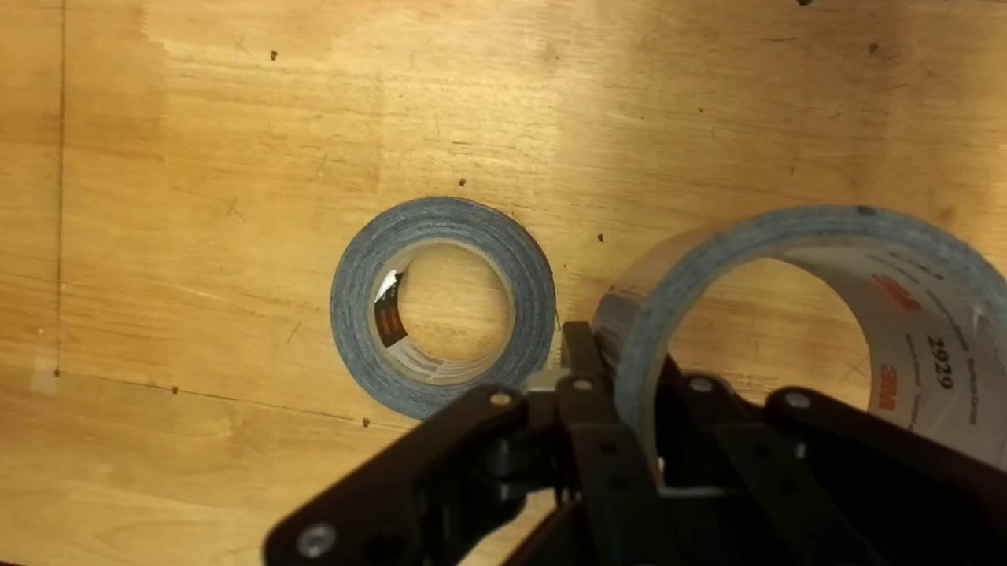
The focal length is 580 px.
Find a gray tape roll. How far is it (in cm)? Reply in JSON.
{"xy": [411, 380], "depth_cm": 32.7}
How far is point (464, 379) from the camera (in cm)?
32.8
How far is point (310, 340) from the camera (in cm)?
38.1
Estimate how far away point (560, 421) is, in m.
0.11
